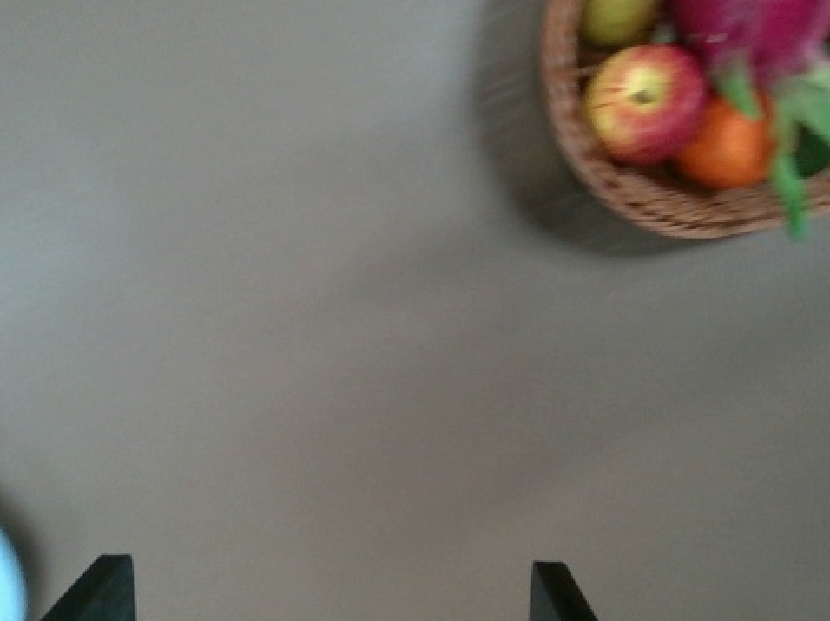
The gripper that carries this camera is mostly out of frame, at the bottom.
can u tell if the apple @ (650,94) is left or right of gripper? Right.
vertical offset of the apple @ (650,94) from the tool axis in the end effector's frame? Up 19.3 cm.
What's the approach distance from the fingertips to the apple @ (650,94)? Approx. 26.2 cm.
